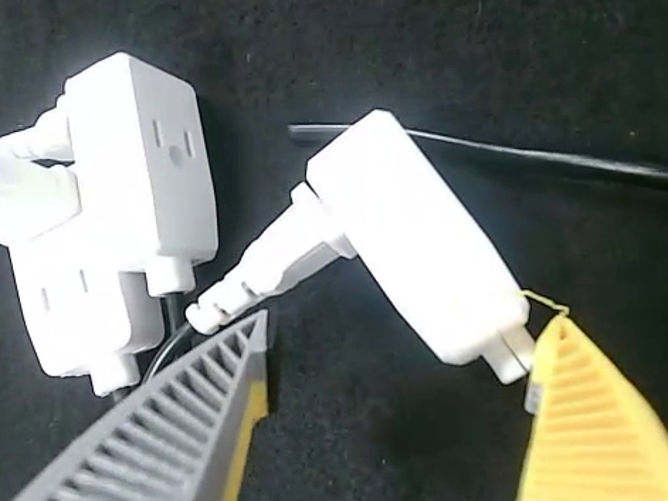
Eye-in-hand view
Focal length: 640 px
Relative to the camera, the loose white two-prong plug seen at (413, 240) sits at a depth of 12.8 cm.
The actual distance between pixel (297, 63) and the loose white two-prong plug seen at (413, 240) is close to 6.7 cm.
The range from the camera to pixel (131, 217) is 14.7 cm.
The distance of pixel (131, 217) from pixel (214, 328) is about 3.2 cm.
